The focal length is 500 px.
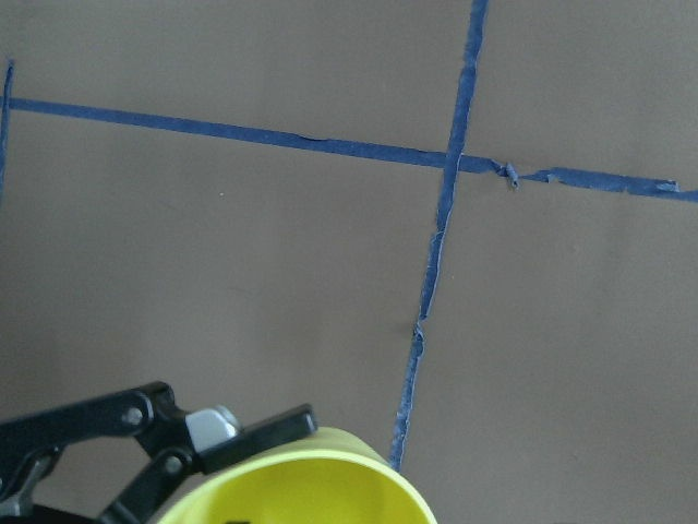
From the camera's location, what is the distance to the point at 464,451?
0.330m

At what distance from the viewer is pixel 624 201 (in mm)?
290

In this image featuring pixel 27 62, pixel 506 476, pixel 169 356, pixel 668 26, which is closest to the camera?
pixel 668 26

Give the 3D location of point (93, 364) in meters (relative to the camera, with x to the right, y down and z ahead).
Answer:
(-0.218, 0.088, 0.428)

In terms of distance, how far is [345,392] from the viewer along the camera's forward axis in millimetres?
355

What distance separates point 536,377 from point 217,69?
308 millimetres

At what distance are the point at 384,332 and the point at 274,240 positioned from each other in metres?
0.103

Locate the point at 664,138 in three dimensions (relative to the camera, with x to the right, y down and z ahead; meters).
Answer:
(0.176, -0.068, 0.282)

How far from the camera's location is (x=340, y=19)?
34.0 centimetres

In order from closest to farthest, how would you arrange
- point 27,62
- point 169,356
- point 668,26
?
point 668,26
point 169,356
point 27,62

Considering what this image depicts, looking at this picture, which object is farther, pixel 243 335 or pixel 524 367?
pixel 243 335

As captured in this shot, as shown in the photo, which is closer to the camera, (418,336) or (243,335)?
(418,336)

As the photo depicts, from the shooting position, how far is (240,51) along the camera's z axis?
14.41 inches

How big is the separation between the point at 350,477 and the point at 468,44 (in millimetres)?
260

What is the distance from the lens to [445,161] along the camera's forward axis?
0.322m

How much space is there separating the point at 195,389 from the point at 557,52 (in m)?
0.345

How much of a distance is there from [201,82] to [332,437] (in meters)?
0.306

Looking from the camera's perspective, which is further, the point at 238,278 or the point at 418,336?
the point at 238,278

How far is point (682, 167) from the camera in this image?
0.918ft

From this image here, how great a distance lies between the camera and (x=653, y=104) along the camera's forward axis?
0.928 ft

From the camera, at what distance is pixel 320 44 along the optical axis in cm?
34.6

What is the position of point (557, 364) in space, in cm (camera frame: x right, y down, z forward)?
(12.7, 6.3, 30.8)

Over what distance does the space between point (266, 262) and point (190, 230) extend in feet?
0.229
